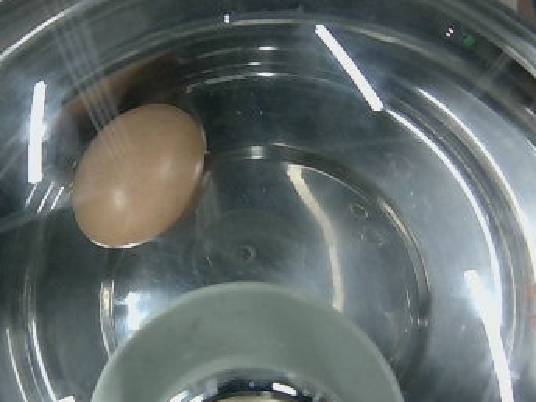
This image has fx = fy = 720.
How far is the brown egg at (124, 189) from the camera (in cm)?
27.1
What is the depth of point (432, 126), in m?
0.24
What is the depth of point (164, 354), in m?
0.16
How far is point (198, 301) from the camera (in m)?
0.17
